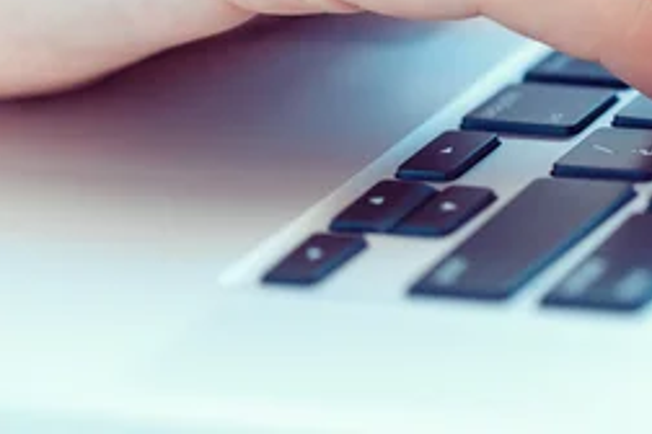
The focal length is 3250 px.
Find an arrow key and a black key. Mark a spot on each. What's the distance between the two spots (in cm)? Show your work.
Arrow key: pixel (314, 259), depth ≈ 44.2 cm
Black key: pixel (523, 238), depth ≈ 44.0 cm
Difference in the image plane ≈ 2.9 cm
Depth difference = 44.2 - 44.0 = 0.2 cm
Straight-line distance = √(difference in the image plane² + depth difference²) = √(2.9² + 0.2²) = 2.9 cm
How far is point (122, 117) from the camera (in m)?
0.502
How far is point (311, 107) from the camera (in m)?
0.498
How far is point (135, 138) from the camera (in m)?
0.493
